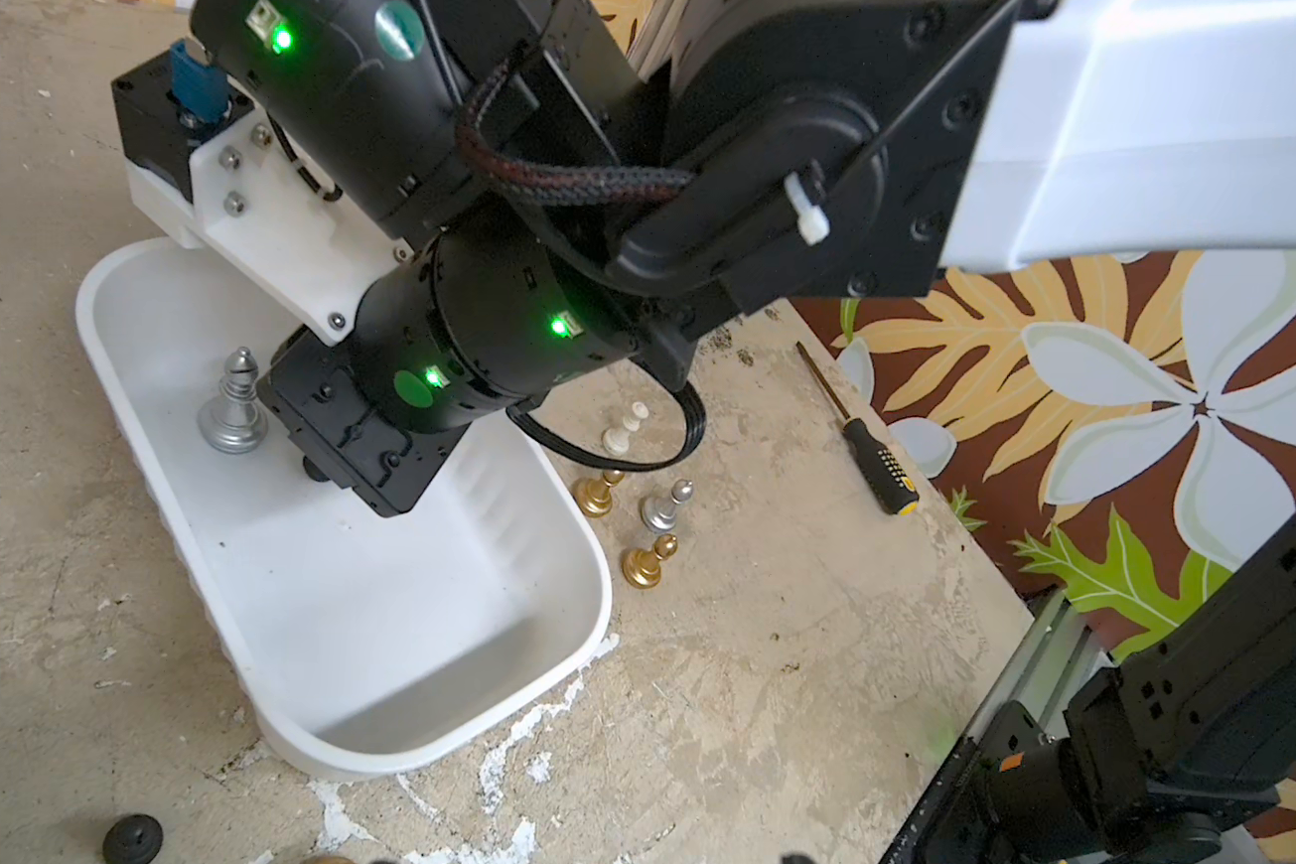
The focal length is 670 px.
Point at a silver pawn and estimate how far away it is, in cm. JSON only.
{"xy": [230, 419], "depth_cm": 31.7}
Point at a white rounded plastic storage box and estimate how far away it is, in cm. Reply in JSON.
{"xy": [396, 631], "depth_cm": 32.3}
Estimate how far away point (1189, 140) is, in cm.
13.2
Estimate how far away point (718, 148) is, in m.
0.133
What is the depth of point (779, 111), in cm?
12.6
